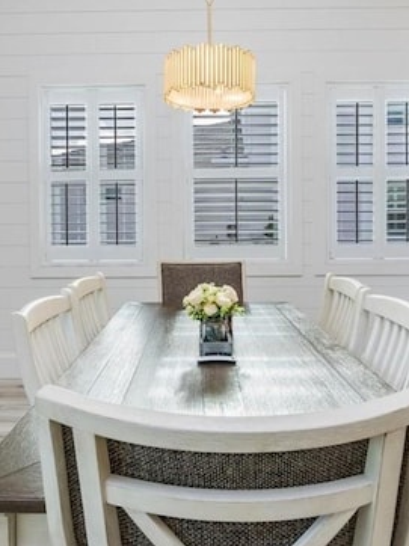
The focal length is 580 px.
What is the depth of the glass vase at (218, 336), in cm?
192.9
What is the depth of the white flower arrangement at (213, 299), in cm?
194.3
